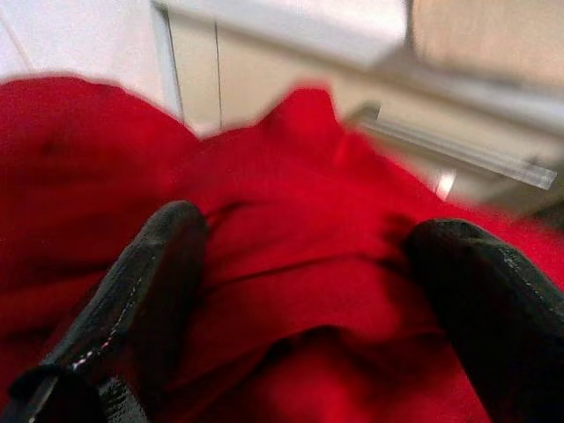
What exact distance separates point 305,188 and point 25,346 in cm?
8.3

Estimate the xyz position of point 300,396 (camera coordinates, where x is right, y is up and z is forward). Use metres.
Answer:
(0.004, -0.042, 0.078)

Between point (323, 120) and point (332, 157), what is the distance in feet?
0.063

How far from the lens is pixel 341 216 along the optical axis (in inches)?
4.04

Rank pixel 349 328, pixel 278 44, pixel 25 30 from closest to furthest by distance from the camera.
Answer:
pixel 349 328 → pixel 25 30 → pixel 278 44

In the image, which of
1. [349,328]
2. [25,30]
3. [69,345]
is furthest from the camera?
[25,30]

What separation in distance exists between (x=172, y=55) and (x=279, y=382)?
459mm

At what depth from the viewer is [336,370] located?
8.2cm

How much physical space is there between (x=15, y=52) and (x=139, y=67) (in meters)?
0.153

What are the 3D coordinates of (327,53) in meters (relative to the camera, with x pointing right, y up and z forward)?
(0.047, 0.157, 0.364)

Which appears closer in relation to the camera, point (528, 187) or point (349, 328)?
point (349, 328)

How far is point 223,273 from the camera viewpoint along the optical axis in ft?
0.298

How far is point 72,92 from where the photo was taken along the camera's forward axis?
0.560 feet

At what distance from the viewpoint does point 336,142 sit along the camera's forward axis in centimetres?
12.9

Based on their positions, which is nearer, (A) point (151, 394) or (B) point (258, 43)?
(A) point (151, 394)

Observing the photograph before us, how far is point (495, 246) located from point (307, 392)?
0.168 feet

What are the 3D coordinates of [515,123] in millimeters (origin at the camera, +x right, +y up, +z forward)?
(226, 80, 342)

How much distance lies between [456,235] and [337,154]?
5.4 cm

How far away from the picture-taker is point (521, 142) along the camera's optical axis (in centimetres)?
35.5

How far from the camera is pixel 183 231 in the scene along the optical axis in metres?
0.083

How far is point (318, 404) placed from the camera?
0.078 metres

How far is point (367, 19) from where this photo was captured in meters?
0.334

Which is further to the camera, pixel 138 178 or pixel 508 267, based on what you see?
pixel 138 178
